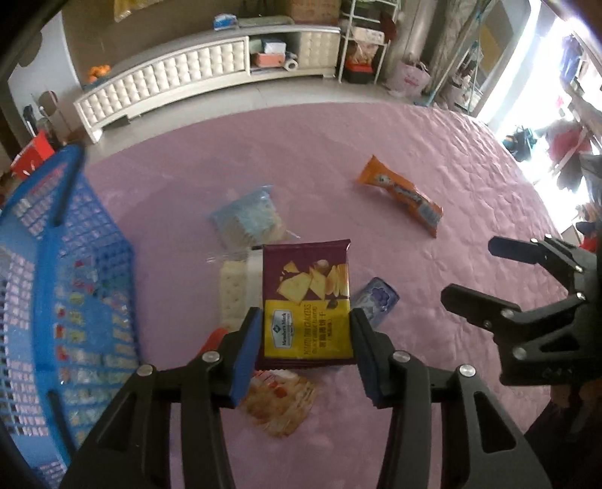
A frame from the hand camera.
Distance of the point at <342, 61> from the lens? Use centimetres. about 113.9 cm
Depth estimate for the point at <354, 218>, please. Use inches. about 9.2 in
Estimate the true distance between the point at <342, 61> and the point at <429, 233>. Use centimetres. about 155.3 cm
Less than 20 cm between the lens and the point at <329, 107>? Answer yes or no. no
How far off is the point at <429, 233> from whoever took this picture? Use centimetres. about 23.5 cm
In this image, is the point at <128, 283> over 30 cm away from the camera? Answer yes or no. no
